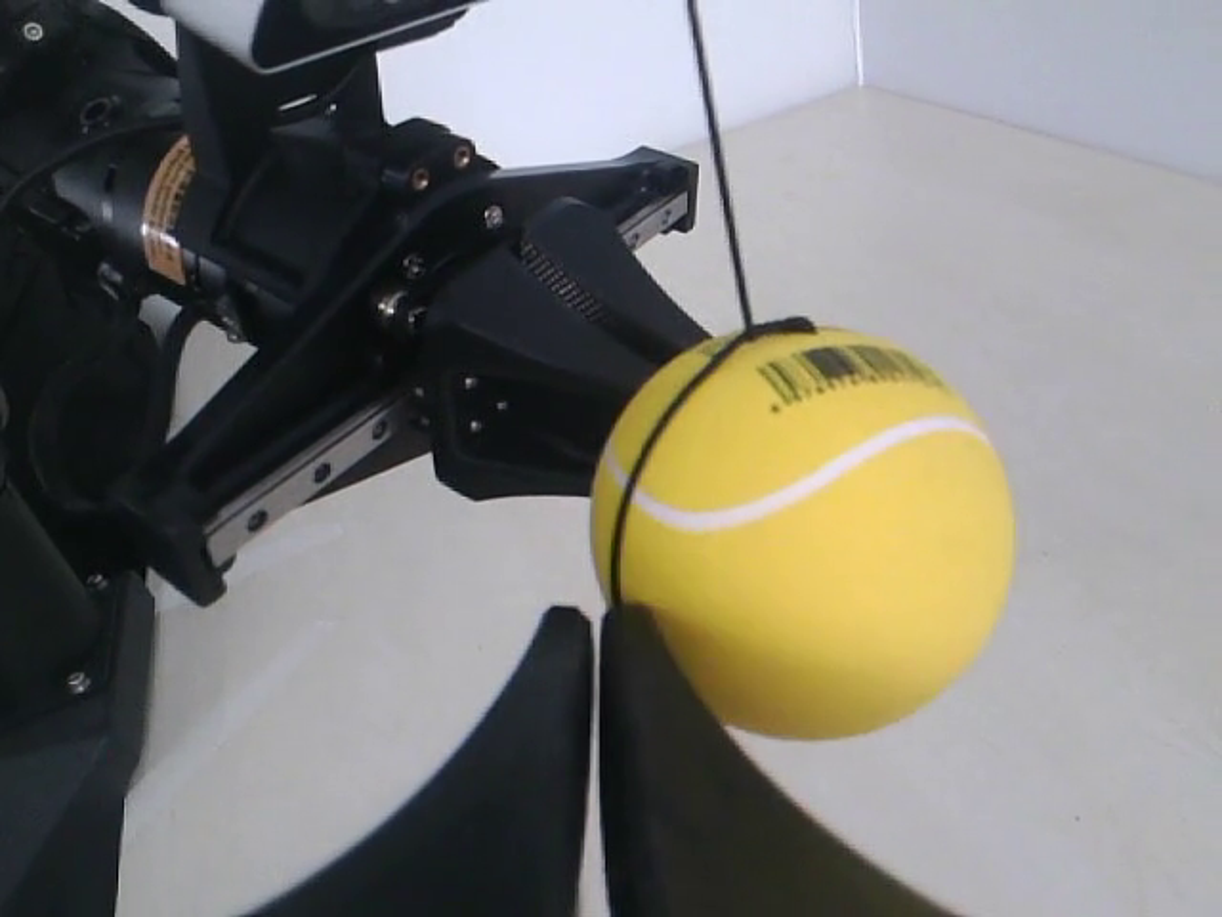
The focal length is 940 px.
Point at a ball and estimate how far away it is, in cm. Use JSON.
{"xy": [816, 549], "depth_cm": 10.7}
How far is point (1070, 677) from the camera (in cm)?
33.4
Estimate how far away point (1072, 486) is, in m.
0.415
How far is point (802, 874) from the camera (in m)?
0.064
